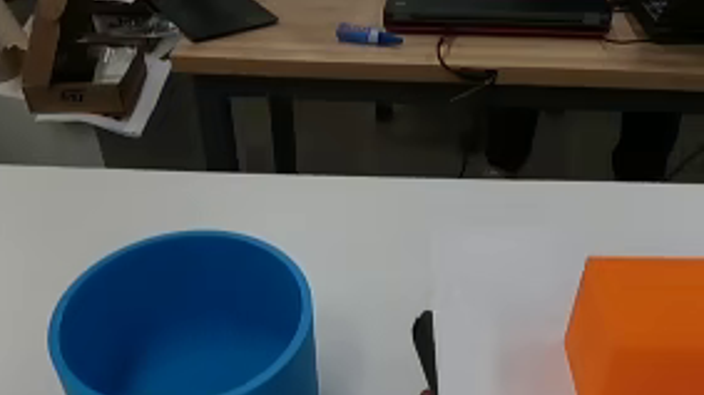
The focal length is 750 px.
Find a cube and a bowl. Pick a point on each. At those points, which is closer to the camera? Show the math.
Cube: pixel (635, 344), depth ≈ 28.0 cm
Bowl: pixel (190, 371), depth ≈ 57.1 cm
Depths: 28.0 < 57.1
Closer to the camera: cube
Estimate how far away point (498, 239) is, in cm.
40.7
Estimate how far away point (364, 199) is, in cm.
72.9
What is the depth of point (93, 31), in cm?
172.9
